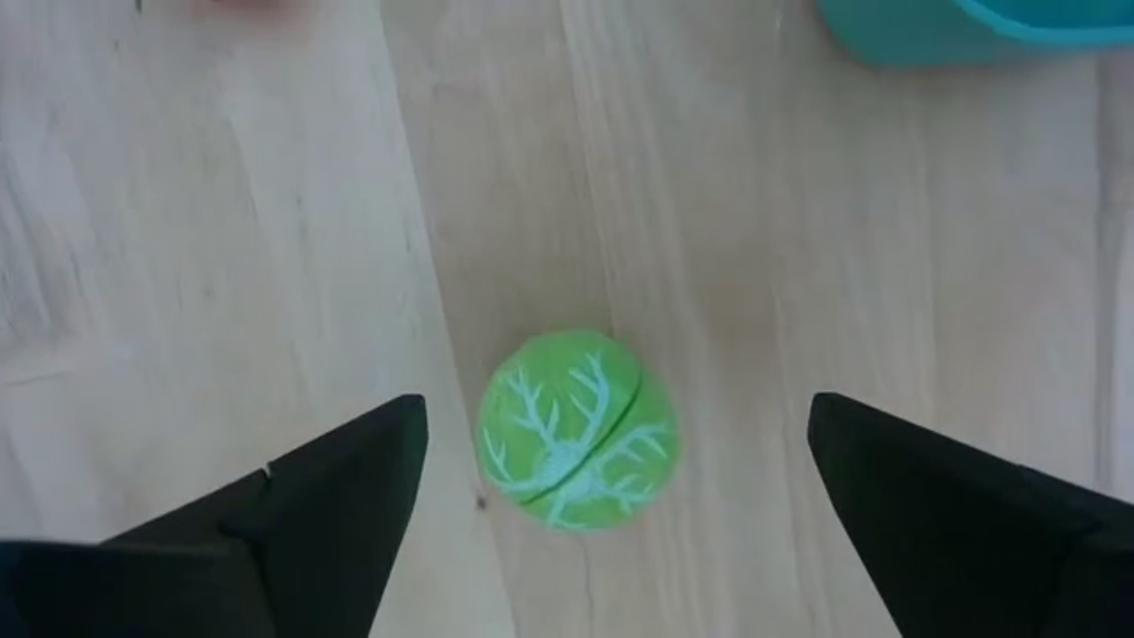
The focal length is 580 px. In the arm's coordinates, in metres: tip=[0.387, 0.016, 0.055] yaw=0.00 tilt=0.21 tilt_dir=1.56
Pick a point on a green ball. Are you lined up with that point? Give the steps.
Green ball: pixel (576, 451)
Where the gripper would land: (616, 393)
Offset right in the image ≈ -0.009 m
Offset up in the image ≈ -0.013 m
Image right, in the arm's axes = (cos(yaw), sin(yaw)) = (cos(0.00), sin(0.00)) = (1.000, 0.000)
Image up, in the arm's axes = (-sin(yaw), cos(yaw)) = (0.000, 1.000)
Move = offset right * image right + offset up * image up = -0.009 * (1.000, 0.000) + (-0.013) * (0.000, 1.000) = (-0.009, -0.013) m
Target = tip + move = (0.387, 0.016) + (-0.009, -0.013) = (0.378, 0.003) m
Distance to move = sqrt((-0.009)^2 + (-0.013)^2) = 0.016 m
Lined up (within 0.02 m)? 0.016 < 0.02, so yes
